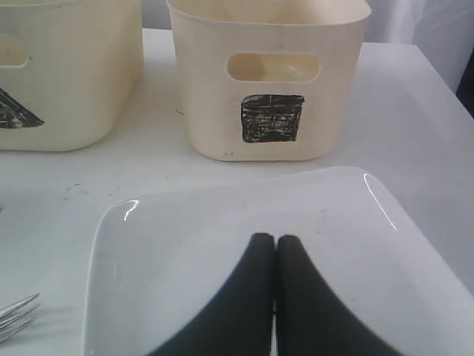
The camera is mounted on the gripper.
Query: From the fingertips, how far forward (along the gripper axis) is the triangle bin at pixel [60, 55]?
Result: About 25.3 cm
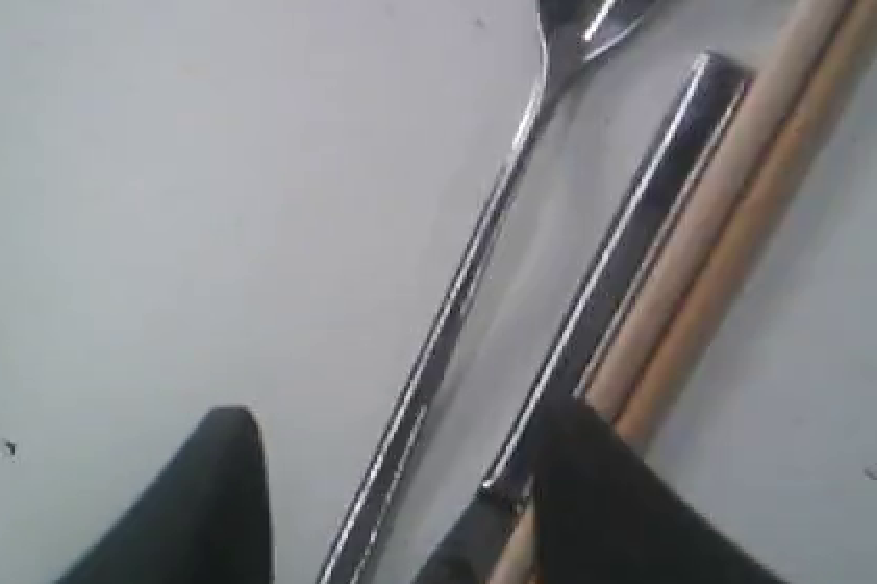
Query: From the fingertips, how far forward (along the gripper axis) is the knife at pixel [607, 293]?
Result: About 11.2 cm
